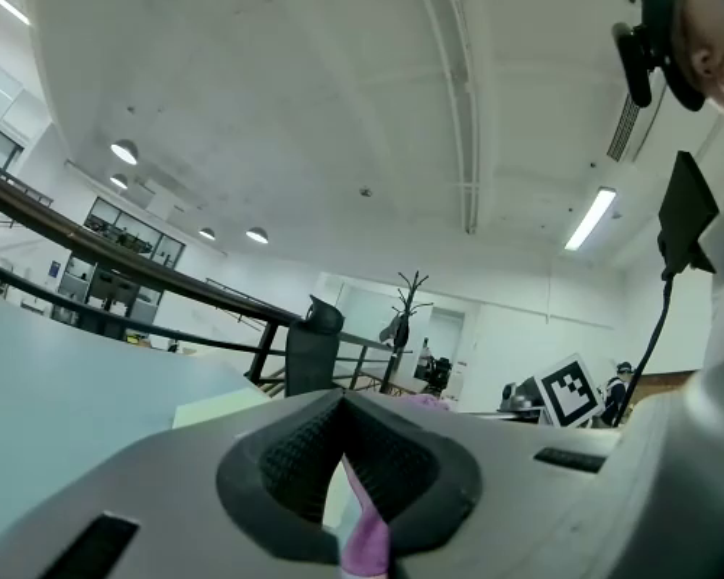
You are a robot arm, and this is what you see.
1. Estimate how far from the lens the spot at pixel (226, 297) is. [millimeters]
857 millimeters
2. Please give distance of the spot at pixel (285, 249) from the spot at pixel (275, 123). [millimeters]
3112 millimeters
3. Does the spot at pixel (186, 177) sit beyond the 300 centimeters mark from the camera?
yep
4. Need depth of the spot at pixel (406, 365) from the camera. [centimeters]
487.5 centimeters
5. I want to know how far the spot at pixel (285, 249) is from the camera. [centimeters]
535.4 centimeters
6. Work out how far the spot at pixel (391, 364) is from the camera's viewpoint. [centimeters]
187.3 centimeters
